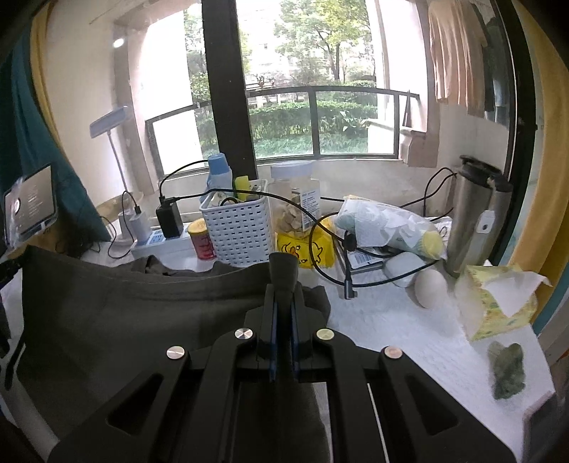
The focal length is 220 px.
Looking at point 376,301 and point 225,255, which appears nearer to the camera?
point 376,301

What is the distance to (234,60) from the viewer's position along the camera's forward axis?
0.959 feet

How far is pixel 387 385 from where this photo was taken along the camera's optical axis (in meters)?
0.05

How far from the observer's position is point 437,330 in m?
0.19

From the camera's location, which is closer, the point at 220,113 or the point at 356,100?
the point at 220,113

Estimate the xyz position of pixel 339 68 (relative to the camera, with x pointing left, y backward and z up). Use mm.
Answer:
(-471, -1379, 1382)

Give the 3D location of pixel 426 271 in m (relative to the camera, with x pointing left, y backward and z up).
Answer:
(-0.179, -0.228, -0.044)

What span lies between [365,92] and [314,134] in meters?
0.61

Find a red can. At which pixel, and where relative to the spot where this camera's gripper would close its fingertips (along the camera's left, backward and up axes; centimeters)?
[203, 239], offset (13.7, -22.7, 3.1)

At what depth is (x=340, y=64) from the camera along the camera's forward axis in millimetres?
1358

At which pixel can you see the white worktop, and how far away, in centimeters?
(409,338), 19.6 centimeters

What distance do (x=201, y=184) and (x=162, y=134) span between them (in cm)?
66.2

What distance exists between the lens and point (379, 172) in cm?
167.9

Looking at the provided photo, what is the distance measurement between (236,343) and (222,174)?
0.29m

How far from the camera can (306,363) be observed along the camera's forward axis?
0.07 meters

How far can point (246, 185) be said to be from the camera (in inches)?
13.05

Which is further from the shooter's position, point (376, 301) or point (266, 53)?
point (266, 53)

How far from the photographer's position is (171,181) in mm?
1791

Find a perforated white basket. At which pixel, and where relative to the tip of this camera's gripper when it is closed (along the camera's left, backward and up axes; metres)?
(240, 232), offset (0.062, -0.181, 0.042)

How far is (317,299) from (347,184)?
1669mm
